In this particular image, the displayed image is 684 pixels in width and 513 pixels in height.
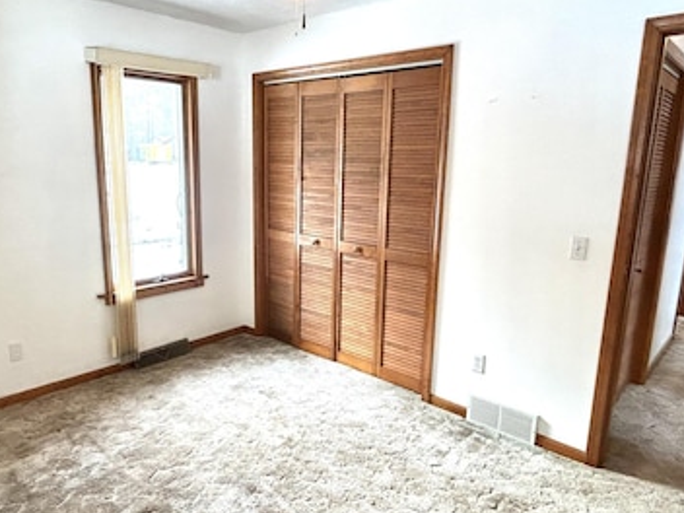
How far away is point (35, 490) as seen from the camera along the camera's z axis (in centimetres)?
215

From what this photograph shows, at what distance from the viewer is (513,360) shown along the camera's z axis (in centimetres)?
282

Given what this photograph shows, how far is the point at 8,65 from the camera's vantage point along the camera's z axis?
2631 mm

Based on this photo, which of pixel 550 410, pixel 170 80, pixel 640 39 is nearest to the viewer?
pixel 640 39

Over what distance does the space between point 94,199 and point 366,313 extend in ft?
6.28

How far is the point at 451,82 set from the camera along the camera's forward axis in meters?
2.84

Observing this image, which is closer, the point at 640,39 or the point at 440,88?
the point at 640,39

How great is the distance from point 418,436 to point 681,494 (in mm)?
1175

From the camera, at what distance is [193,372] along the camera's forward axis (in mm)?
3435

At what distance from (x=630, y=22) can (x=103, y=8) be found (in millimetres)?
2801

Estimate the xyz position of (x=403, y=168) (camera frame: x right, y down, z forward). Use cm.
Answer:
(35, -53, 313)

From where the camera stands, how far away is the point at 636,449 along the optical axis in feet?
9.22

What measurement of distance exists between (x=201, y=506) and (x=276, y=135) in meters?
2.56

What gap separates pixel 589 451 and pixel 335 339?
170 cm

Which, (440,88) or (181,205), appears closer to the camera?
(440,88)

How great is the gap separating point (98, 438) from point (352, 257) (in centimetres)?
188

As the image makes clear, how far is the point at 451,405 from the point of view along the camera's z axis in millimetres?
3083

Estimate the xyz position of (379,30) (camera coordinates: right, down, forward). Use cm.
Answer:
(21, -135, 310)

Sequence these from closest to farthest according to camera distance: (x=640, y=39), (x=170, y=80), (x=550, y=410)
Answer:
1. (x=640, y=39)
2. (x=550, y=410)
3. (x=170, y=80)

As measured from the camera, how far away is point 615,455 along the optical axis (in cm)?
274

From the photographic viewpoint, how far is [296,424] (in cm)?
283

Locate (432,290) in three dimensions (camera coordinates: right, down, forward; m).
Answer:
(0.52, 0.20, 3.07)

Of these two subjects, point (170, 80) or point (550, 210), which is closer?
point (550, 210)
